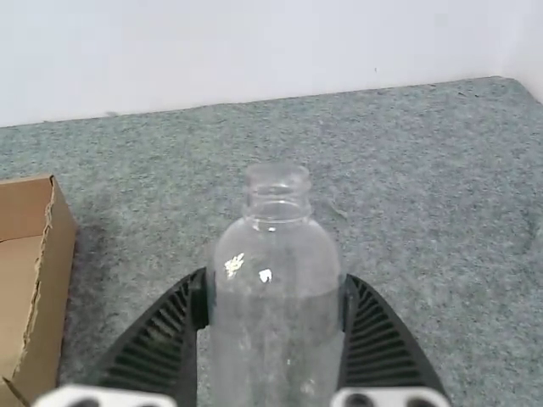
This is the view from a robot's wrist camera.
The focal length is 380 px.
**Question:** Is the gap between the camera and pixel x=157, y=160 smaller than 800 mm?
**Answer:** yep

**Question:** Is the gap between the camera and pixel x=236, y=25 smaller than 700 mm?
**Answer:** yep

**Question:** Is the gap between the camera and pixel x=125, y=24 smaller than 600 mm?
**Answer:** yep

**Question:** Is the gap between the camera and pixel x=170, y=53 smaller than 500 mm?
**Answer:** yep

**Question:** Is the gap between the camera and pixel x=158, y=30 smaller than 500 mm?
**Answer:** yep

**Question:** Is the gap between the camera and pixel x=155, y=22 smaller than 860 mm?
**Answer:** yep

